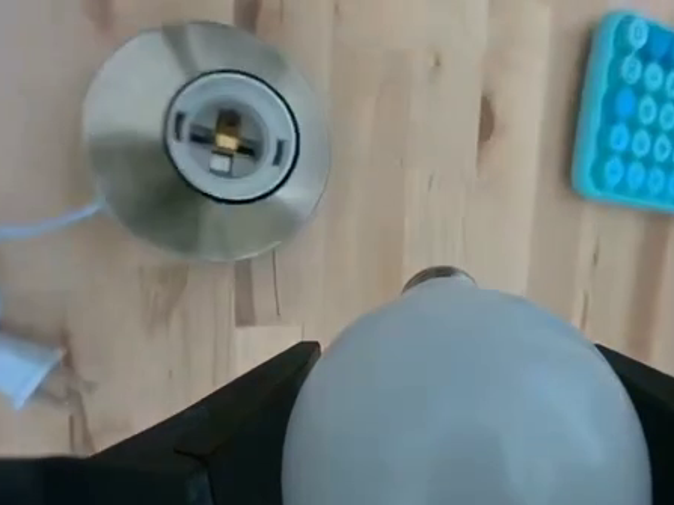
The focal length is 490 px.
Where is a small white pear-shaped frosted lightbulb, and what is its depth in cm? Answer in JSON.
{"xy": [465, 439], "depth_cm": 6.7}
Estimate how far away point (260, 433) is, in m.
0.07
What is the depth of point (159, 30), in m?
0.19
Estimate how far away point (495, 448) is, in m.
0.07
